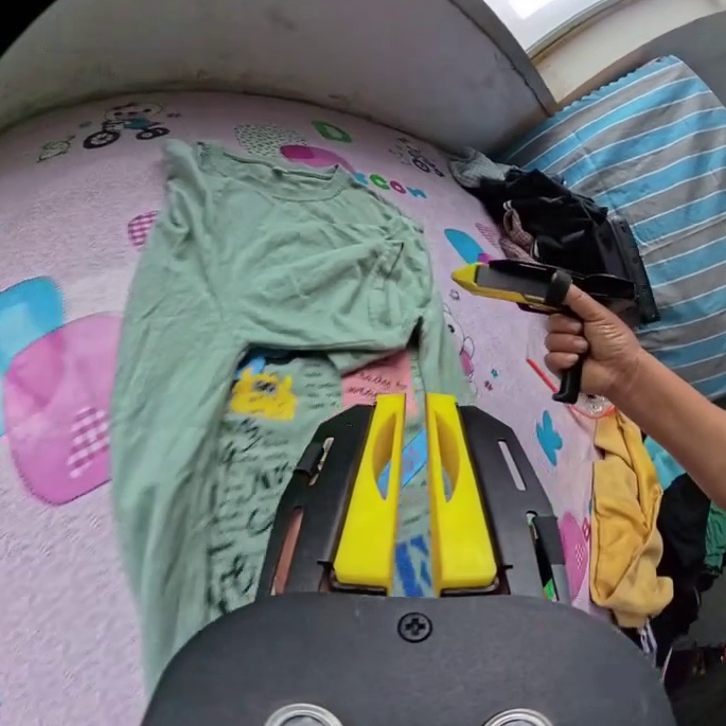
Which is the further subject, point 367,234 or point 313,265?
point 367,234

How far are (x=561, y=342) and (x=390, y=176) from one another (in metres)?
0.549

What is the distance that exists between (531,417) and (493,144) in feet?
3.774

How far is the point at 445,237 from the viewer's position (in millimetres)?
572

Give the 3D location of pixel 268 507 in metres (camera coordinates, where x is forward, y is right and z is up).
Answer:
(0.207, -0.075, -0.107)

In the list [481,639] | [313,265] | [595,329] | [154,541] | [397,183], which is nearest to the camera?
[481,639]

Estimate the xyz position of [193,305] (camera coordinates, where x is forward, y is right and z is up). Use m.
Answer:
(0.256, -0.158, 0.056)

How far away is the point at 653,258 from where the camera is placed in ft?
2.188

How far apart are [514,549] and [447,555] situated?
17mm

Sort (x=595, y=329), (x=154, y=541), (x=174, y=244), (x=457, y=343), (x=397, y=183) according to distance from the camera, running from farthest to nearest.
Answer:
(x=397, y=183) > (x=457, y=343) > (x=174, y=244) > (x=595, y=329) > (x=154, y=541)

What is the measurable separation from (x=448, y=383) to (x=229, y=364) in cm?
24.5

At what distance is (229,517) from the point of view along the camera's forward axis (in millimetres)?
188

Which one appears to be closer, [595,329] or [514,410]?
[595,329]

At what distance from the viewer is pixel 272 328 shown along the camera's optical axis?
0.275 m

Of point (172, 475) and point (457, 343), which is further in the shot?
point (457, 343)

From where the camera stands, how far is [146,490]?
0.542 feet

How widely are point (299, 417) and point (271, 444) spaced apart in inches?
1.39

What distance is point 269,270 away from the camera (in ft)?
1.026

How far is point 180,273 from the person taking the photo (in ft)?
0.855

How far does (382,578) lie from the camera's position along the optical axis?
56 millimetres

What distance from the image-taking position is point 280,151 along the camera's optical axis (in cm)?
43.9

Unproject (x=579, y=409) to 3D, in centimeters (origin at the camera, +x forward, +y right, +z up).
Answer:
(55.7, 48.9, -9.5)

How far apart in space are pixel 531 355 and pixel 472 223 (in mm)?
396
